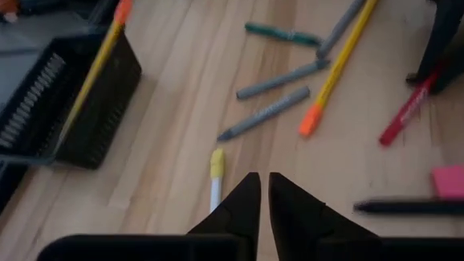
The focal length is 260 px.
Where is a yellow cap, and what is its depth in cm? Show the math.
Pixel: (218, 156)
Edges: (217, 149), (217, 177)
Size in pixels = 177 - 149 = 28 px
Real size: about 2.3 cm
Depth = focal length * real size / size in pixels = 260 * 2.3 / 28 = 21.4 cm
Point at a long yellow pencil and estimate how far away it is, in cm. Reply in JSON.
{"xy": [315, 114], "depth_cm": 20.1}
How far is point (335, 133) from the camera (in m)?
0.197
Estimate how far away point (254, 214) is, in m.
0.070
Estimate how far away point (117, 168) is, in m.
0.247
